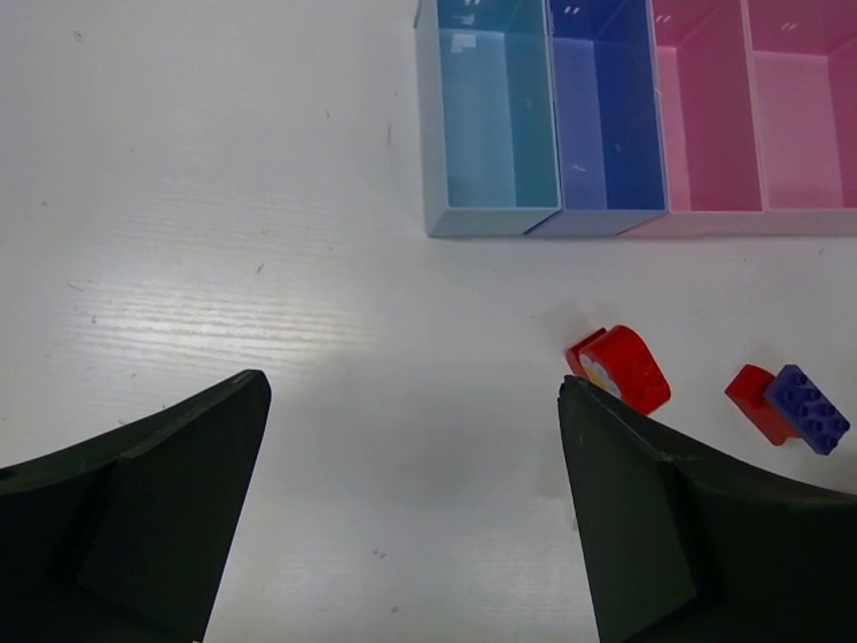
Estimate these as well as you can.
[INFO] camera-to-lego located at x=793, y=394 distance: 37.4 cm
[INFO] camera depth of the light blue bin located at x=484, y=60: 39.9 cm
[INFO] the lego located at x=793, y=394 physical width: 3.1 cm
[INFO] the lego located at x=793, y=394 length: 6.3 cm
